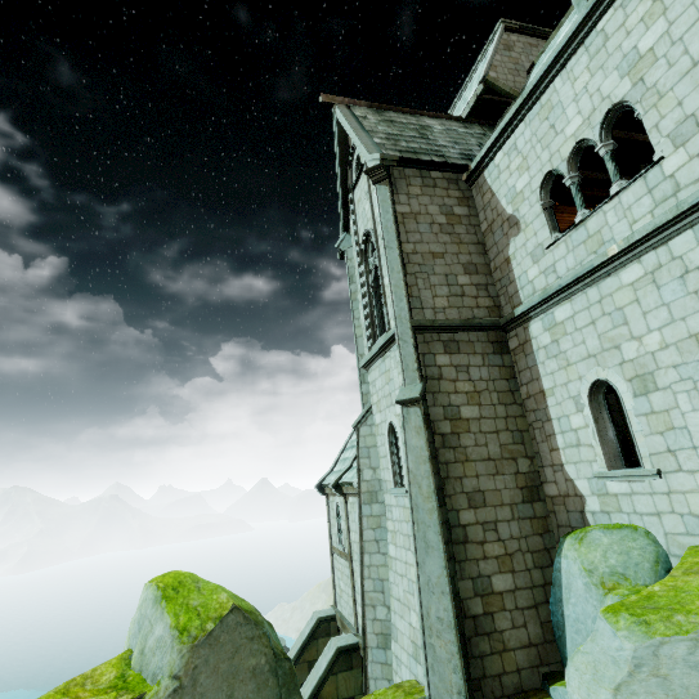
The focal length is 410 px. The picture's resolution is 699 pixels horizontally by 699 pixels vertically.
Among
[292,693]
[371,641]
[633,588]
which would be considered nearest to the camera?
[292,693]

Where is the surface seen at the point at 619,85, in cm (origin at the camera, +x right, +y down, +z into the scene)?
(552, -539, 821)

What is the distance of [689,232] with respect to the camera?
7054 mm

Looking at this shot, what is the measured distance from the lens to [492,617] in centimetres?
916

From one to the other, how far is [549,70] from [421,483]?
34.1 ft

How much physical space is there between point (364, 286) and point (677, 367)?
9342mm

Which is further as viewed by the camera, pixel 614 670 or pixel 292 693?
pixel 292 693

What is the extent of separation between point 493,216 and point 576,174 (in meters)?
3.02

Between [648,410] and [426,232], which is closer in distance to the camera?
[648,410]

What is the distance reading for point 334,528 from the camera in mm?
20713

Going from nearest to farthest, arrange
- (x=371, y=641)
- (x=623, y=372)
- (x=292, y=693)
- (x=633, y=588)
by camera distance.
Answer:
(x=292, y=693), (x=633, y=588), (x=623, y=372), (x=371, y=641)

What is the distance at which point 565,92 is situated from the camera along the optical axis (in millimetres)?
9547

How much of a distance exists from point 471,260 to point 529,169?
9.42 feet

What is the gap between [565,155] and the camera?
961 cm

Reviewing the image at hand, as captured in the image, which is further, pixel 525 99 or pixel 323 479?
pixel 323 479

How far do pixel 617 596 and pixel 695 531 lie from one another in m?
1.78

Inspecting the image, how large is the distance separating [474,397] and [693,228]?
19.1 feet

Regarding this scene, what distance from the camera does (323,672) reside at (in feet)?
50.7

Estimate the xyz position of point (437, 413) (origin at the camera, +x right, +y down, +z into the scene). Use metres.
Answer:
(2.25, 1.63, 10.59)

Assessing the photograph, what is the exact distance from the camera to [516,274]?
11.4m

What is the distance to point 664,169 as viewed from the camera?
7.41 metres

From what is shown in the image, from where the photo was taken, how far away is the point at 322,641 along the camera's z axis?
63.6ft

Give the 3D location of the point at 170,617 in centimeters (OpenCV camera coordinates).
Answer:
(-252, 377, 595)
